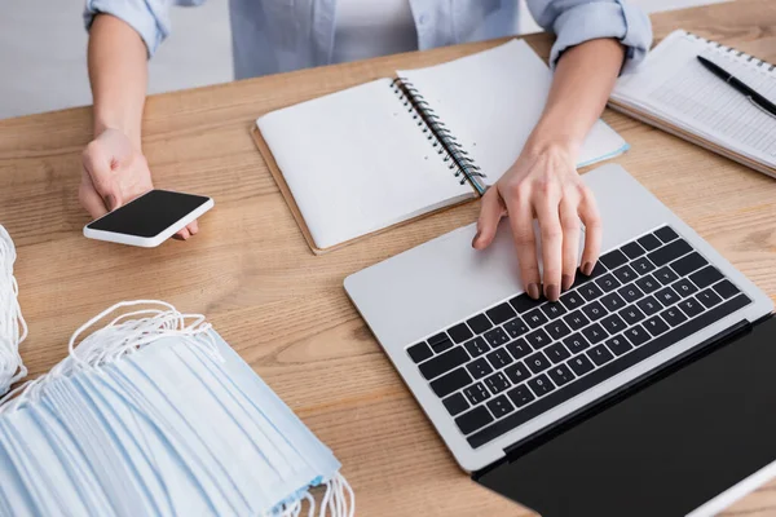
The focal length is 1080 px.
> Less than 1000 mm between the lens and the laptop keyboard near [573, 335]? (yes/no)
yes
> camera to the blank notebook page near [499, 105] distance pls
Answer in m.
approximately 1.061 m
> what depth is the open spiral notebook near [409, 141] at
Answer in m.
approximately 1.024 m
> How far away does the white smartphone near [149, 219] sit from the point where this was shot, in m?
approximately 0.943 m
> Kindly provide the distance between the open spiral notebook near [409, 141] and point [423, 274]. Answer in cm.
approximately 16.8 cm
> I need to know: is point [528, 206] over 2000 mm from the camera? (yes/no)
no
